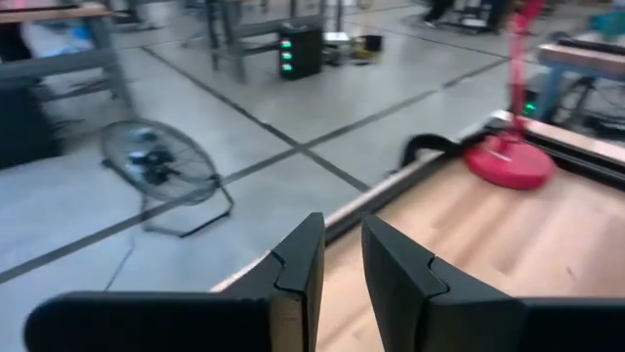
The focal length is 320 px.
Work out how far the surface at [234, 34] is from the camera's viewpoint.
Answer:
About 3.05 m from the camera.
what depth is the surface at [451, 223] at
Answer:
Roughly 0.47 m from the viewpoint.
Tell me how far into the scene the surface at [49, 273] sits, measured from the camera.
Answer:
The surface at [49, 273] sits about 1.39 m away.
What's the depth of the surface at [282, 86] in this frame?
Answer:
3.29 m.
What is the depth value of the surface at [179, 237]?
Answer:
I'd estimate 1.58 m.
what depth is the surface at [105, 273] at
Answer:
The depth is 1.40 m.
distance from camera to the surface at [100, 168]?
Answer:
2.04 m from the camera.
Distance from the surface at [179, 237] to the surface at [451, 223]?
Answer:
approx 1.44 m
